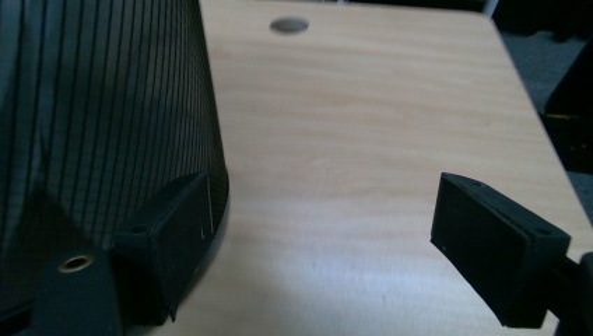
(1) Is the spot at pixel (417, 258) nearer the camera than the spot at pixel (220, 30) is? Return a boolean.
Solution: true
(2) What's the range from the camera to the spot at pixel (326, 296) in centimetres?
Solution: 16.0cm
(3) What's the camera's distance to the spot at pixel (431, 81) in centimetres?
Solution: 29.3cm
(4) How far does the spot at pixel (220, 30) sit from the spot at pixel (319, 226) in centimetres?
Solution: 30.2cm
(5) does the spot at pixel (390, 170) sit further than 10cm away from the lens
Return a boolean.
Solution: true
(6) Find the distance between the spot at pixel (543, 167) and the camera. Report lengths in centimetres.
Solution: 21.7cm
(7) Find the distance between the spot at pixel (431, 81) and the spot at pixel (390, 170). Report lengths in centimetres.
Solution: 13.0cm
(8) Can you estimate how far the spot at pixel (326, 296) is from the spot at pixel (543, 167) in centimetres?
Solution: 18.5cm
